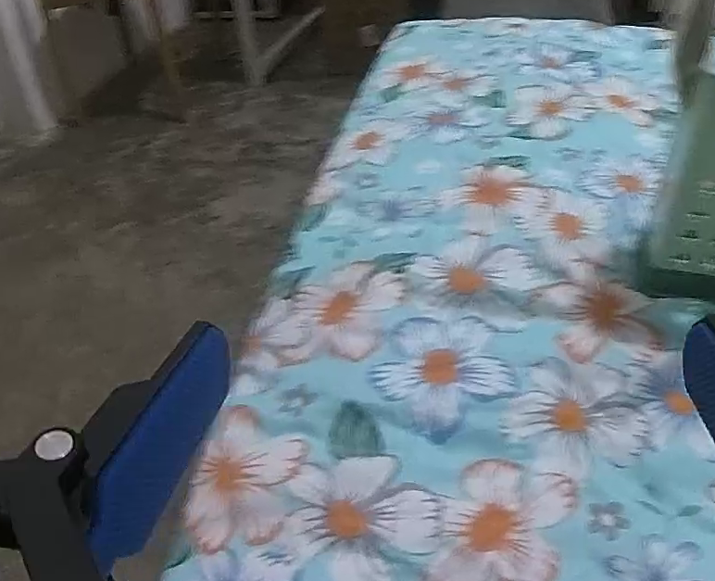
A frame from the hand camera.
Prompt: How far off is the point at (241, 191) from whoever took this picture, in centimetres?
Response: 116.8 cm

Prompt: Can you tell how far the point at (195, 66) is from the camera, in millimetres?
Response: 1573 mm

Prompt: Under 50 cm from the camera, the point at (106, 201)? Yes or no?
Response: no

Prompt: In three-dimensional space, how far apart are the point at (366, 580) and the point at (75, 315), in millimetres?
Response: 937 mm

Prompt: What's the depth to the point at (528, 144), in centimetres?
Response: 36.8 cm

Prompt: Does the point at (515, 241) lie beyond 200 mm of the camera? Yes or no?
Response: yes

